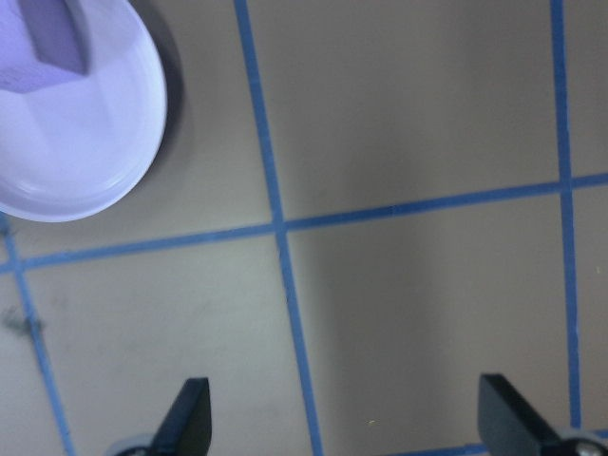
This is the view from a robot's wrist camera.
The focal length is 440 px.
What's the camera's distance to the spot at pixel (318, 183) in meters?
0.371
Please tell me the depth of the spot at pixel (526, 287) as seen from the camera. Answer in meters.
0.381
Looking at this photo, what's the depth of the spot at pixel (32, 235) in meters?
0.387
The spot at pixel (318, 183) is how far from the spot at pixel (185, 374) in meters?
0.216
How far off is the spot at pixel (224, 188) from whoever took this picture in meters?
0.374
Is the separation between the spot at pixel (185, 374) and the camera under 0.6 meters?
Yep.
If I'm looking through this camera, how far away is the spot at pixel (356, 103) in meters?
0.357
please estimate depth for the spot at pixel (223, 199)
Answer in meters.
0.376
